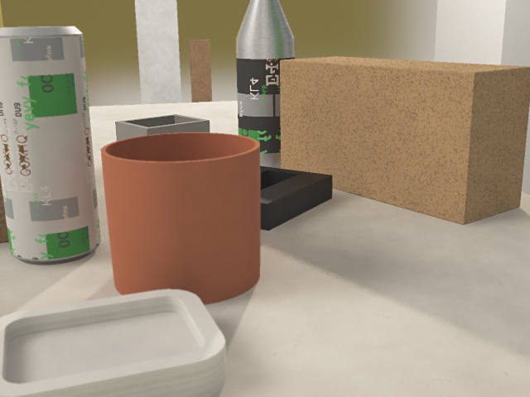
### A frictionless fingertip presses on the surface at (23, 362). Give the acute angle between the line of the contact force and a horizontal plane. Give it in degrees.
90°

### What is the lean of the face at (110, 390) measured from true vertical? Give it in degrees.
0°

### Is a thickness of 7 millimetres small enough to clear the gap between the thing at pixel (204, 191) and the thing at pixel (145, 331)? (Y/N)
Y

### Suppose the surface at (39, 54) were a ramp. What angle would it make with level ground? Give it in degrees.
90°

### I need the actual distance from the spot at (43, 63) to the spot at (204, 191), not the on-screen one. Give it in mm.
120 millimetres

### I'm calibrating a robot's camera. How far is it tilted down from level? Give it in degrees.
16°

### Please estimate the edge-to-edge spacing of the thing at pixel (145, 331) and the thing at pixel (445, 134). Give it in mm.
218 millimetres

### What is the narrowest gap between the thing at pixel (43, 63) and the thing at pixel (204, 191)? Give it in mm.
28 millimetres

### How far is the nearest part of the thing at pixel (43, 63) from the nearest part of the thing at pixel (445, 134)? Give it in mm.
206 millimetres

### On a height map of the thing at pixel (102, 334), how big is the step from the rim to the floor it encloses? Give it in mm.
8 millimetres

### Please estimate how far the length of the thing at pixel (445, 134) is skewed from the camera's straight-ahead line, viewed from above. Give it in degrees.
37°

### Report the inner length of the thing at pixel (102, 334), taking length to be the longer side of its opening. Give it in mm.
74 millimetres

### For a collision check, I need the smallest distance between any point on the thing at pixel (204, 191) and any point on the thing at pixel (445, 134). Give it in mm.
134 millimetres

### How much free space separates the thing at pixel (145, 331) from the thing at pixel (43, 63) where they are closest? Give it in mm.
92 millimetres

